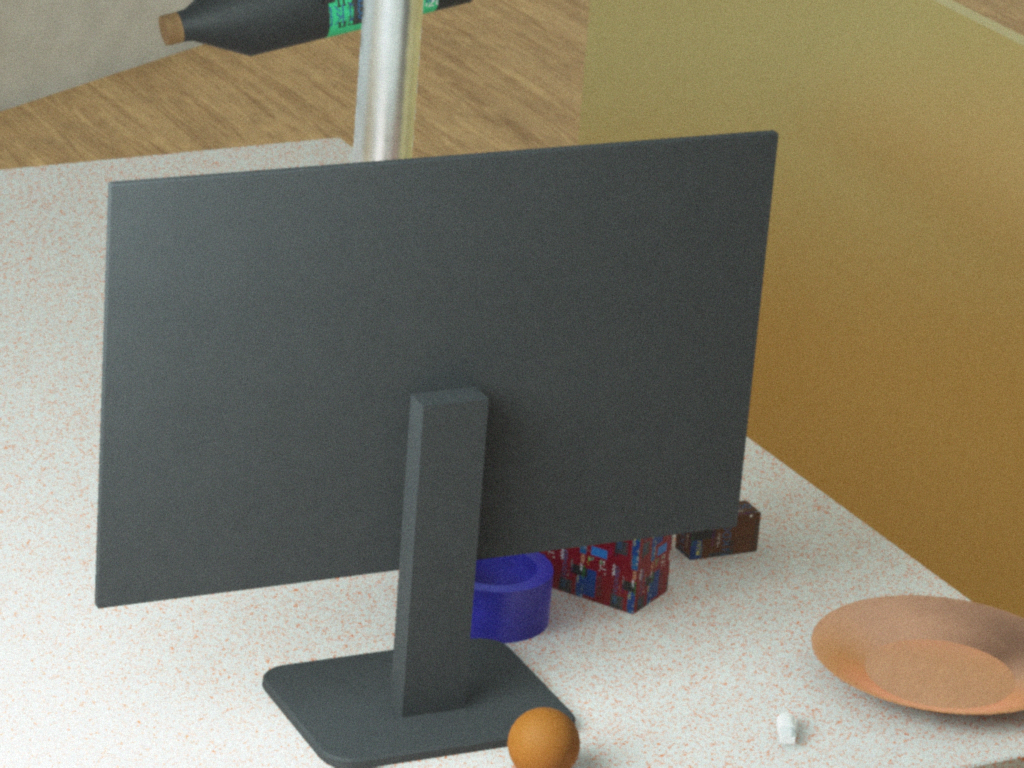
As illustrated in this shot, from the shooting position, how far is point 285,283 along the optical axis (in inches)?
107.13

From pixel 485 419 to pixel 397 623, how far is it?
7.40 inches

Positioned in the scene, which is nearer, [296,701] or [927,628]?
[296,701]

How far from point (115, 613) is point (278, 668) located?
175 millimetres

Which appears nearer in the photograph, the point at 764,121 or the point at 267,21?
the point at 267,21

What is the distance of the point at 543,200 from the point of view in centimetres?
278.9

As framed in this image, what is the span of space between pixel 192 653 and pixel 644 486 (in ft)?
1.31

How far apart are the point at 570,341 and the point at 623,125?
1.49 m

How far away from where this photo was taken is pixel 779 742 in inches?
114.74

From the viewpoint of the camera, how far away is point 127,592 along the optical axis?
276.5 cm

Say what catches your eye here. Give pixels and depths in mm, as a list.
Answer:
- plug (787,728): 2912 mm
- plate (927,653): 3076 mm

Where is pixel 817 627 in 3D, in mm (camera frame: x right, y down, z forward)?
(258, 206, 3063)

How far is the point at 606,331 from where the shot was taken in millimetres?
2860

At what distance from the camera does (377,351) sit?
2778 millimetres

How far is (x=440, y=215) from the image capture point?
2.76m

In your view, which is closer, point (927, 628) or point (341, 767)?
point (341, 767)

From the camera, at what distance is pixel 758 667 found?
3.04m

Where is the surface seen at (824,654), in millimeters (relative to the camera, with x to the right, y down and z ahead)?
(261, 226, 3023)
